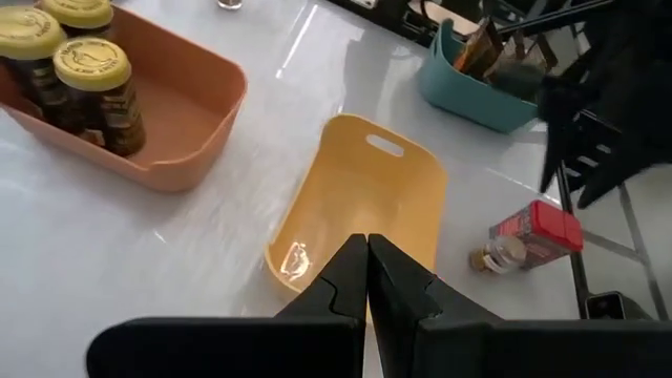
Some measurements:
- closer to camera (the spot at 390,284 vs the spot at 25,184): The spot at 390,284.
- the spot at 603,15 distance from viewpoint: 21.1 inches.
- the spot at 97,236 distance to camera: 12.0 inches.
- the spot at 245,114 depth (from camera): 16.8 inches.
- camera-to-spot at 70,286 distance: 11.1 inches.
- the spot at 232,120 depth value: 13.6 inches.
